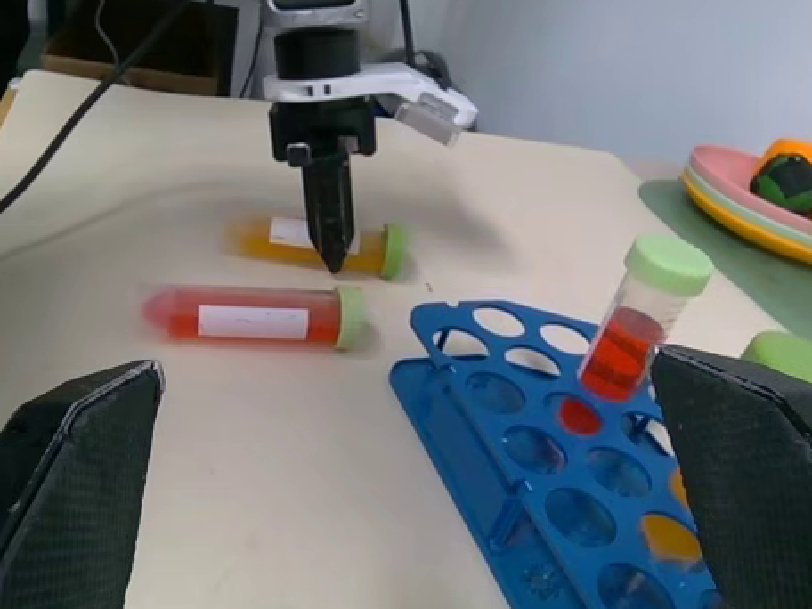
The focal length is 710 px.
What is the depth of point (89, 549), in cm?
7.4
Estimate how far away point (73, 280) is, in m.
0.384
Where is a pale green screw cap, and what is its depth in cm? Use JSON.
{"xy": [666, 262], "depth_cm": 28.8}
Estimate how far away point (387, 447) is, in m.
0.334
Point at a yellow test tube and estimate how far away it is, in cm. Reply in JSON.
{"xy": [278, 239], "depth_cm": 42.9}
